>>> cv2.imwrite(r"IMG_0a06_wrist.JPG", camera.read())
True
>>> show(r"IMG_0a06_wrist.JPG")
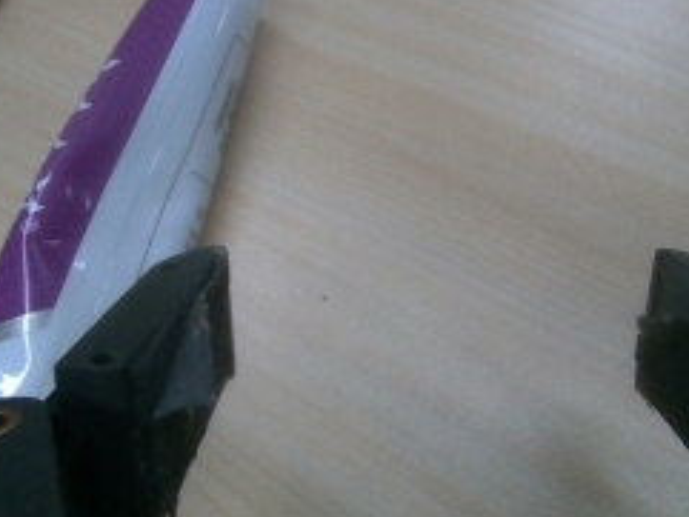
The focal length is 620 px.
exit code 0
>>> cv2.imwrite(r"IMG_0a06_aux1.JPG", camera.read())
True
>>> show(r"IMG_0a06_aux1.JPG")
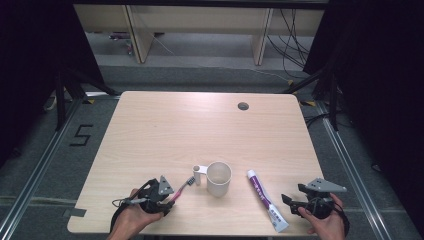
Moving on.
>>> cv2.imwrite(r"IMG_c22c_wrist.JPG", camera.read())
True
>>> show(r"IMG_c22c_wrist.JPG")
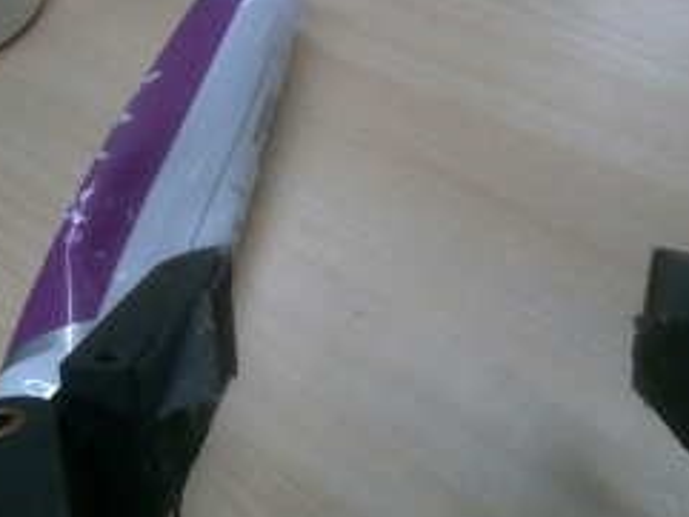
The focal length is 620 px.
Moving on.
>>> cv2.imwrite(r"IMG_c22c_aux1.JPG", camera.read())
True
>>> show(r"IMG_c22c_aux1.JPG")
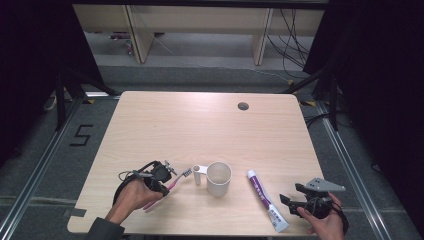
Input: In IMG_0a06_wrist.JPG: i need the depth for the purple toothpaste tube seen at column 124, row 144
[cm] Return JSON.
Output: {"estimate_cm": 14.1}
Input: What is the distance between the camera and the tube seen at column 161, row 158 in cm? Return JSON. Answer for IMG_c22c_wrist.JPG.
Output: {"estimate_cm": 14.2}
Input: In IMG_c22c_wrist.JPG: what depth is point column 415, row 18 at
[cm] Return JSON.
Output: {"estimate_cm": 19.4}
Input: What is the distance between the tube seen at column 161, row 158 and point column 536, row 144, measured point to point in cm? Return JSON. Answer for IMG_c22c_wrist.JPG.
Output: {"estimate_cm": 9.6}
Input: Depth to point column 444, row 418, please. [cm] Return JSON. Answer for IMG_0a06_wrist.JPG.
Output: {"estimate_cm": 13.0}
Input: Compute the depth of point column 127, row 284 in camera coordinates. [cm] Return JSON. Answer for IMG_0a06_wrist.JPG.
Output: {"estimate_cm": 13.2}
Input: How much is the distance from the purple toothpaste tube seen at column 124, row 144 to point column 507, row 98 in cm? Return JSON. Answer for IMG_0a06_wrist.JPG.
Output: {"estimate_cm": 10.1}
